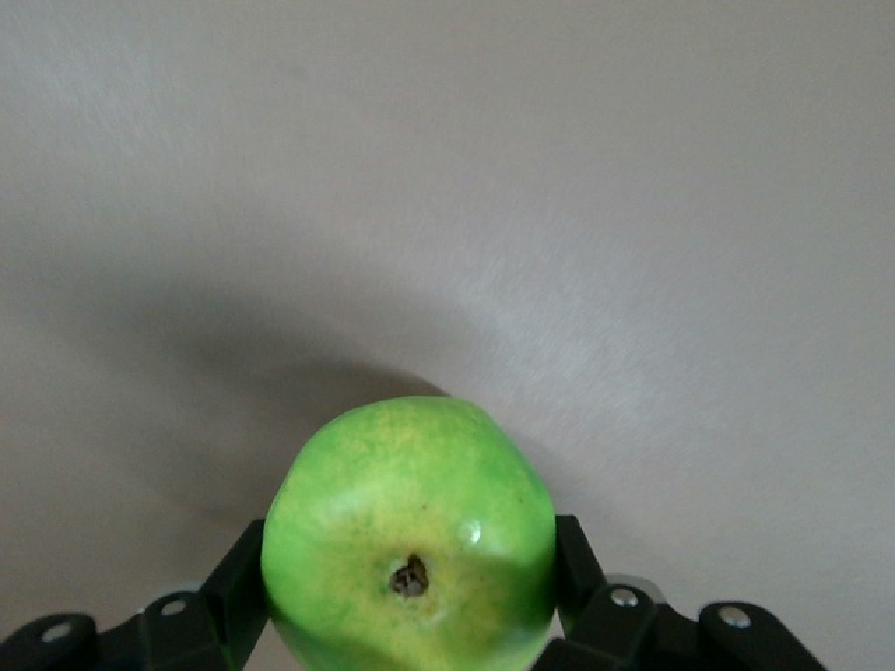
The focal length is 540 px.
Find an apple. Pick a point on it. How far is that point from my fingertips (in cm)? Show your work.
Where the fingertips would meet: at (415, 534), depth ~ 16.4 cm
Apple: at (409, 545), depth ~ 11.2 cm
Forward = object depth - fingertip depth = 11.2 - 16.4 = -5.2 cm
Right of the fingertips ~ 0.2 cm
Down from the fingertips ~ -1.7 cm
Straight-line distance = sqrt(forward**2 + right**2 + down**2) = sqrt((-5.2)**2 + 0.2**2 + (-1.7)**2) = 5.5 cm
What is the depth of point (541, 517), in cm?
12.6
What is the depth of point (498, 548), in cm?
11.4
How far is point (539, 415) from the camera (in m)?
0.20
